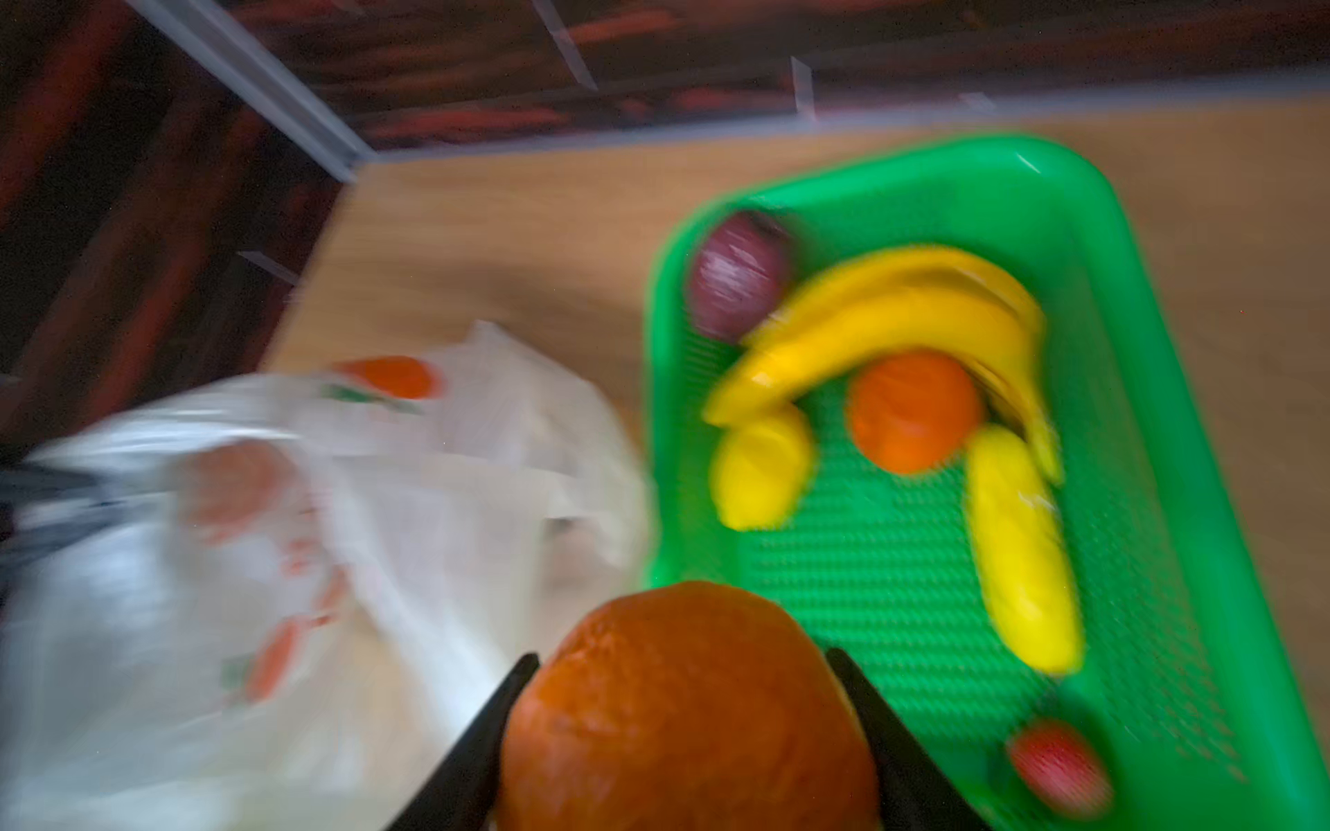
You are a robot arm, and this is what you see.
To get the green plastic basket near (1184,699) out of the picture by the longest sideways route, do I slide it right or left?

left

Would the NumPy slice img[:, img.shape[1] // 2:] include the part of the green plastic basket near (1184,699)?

yes

